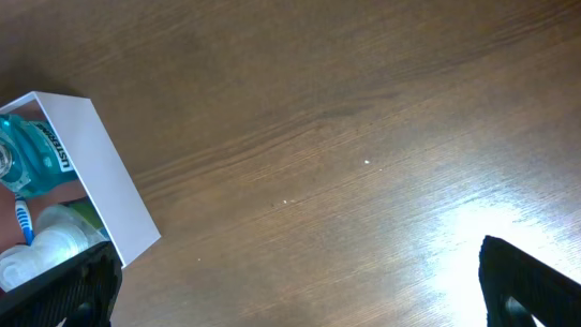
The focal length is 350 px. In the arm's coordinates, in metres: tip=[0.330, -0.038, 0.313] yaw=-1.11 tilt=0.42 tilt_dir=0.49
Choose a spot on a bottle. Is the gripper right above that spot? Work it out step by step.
Bottle: at (14, 154)
Going straight down, the gripper lands at: (290, 161)
Error right in the picture: about -0.227 m
Error up in the picture: about 0.015 m
Picture right, in the arm's axes = (cos(yaw), sin(yaw)) = (cos(-1.11), sin(-1.11)) = (0.445, -0.896)
Picture up, in the arm's axes = (-sin(yaw), cos(yaw)) = (0.896, 0.445)
Move = error right * picture right + error up * picture up = -0.227 * (0.445, -0.896) + 0.015 * (0.896, 0.445) = (-0.088, 0.210) m
Target = tip + move = (0.330, -0.038) + (-0.088, 0.210) = (0.242, 0.172) m
Length of the move = sqrt((-0.088)^2 + 0.210^2) = 0.228 m
Lined up (within 0.02 m)? 0.228 >= 0.02, so no
